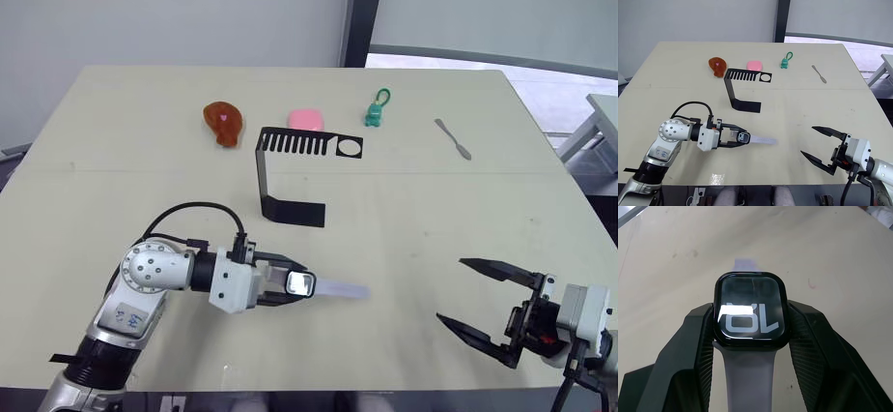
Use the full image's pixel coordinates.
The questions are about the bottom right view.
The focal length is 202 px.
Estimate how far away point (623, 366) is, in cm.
26.1
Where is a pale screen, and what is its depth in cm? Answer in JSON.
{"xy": [752, 310], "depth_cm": 8.8}
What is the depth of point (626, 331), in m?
0.306
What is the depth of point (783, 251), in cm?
23.3
